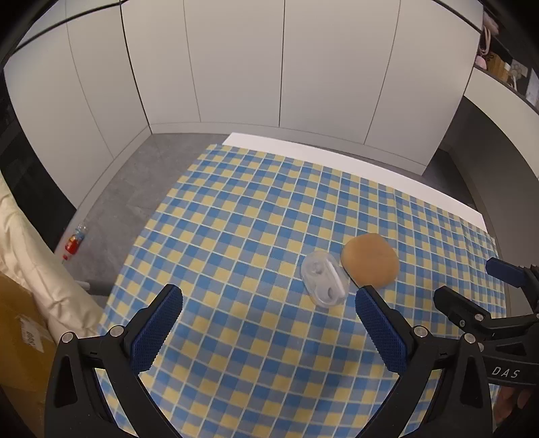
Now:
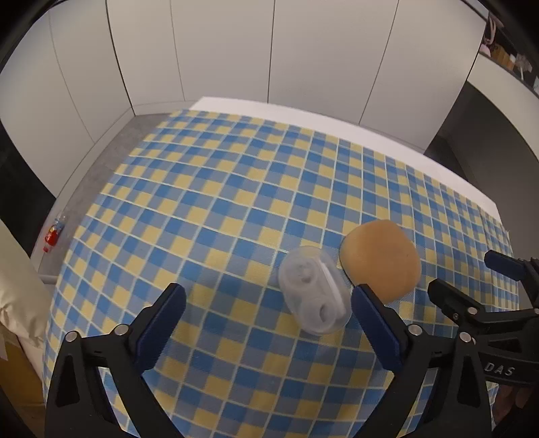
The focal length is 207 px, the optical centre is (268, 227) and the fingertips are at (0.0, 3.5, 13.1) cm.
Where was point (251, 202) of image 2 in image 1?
[280, 222]
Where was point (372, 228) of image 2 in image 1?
[363, 239]
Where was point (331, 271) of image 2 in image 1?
[335, 267]
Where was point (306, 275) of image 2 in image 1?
[319, 269]
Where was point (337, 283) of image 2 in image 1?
[339, 275]
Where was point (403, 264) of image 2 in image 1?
[384, 263]
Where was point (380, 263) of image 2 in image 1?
[368, 262]
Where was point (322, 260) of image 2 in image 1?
[329, 260]
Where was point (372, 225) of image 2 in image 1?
[363, 237]
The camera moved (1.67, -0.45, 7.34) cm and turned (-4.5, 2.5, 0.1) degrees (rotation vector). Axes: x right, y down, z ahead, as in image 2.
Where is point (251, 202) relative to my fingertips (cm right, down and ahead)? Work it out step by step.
In image 1: (280, 222)
Lens distortion: small
Corrected for the turn = (280, 222) rotated by (4.5, -2.5, -0.1) degrees = (271, 206)
Shift in x = 271 - 251 = 20 px
Pixels from centre = 271 - 268 = 3 px
Depth = (focal length * move right - pixels from centre * move ahead) / shift = (207 * 1.67 - 3 * 7.34) / 20 = (345.69 - 22.02) / 20 = 323.67 / 20 = 16.2 cm
Right of the camera = (x - centre x) * depth / focal length = (251 - 268) * 16.2 / 207 = -1.3 cm
Down from the camera = (y - centre y) * depth / focal length = (202 - 227) * 16.2 / 207 = -2.0 cm
Offset = (right, down, depth) - fingertips = (-1.3, -2.0, 16.2) - (0.0, 3.5, 13.1) = (-1.3, -5.5, 3.1) cm
Is that point where the fingertips would close? no
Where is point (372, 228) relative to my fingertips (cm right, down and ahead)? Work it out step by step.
In image 1: (363, 239)
Lens distortion: too large to triangulate
Depth ≈ 13.8 cm
Right of the camera ≈ 7.6 cm
Down from the camera ≈ 0.0 cm
Offset = (right, down, depth) - fingertips = (7.6, 0.0, 13.8) - (0.0, 3.5, 13.1) = (7.6, -3.5, 0.7) cm
Is that point where the fingertips would close? no
